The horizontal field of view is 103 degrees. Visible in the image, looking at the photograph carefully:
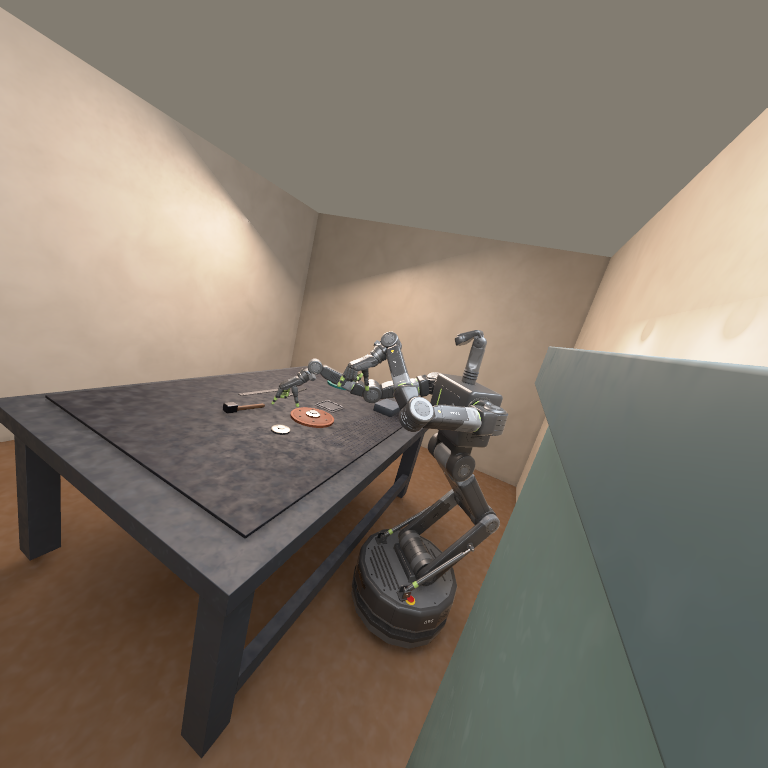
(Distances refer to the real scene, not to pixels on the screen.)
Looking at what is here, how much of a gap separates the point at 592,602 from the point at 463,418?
0.877m

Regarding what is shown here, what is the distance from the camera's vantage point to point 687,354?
924 millimetres

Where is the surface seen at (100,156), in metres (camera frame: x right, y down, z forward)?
(-1.857, -1.490, 1.977)

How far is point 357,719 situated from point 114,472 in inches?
48.96

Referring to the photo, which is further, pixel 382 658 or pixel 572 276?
pixel 572 276

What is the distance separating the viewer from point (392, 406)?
2078mm

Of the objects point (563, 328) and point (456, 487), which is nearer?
point (456, 487)

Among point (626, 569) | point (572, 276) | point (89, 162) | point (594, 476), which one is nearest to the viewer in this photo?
point (626, 569)

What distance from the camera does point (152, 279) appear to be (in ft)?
8.096

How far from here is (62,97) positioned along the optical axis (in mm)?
1762

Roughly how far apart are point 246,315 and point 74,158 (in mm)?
1687

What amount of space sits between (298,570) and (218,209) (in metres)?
3.017

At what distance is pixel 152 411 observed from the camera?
4.351 feet

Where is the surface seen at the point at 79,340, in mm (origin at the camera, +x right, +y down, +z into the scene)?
(-2205, -315, 2186)

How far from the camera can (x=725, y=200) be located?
1.038m

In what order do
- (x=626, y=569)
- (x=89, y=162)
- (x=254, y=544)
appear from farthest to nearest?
(x=89, y=162)
(x=254, y=544)
(x=626, y=569)

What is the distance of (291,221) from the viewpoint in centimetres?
352.5

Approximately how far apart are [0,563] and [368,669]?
1673mm

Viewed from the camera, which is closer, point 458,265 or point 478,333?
point 478,333

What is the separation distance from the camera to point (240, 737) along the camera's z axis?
1.012m

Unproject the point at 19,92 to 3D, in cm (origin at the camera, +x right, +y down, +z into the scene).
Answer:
(-196.7, -157.3, 162.9)

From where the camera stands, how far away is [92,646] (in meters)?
1.137

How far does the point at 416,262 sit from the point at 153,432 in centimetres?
301.8
